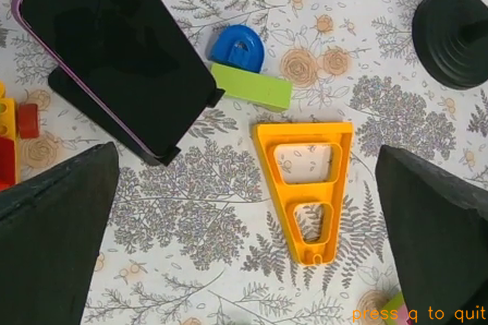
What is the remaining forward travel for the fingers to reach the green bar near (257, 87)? 7.4 inches
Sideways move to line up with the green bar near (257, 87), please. 0.3 inches to the right
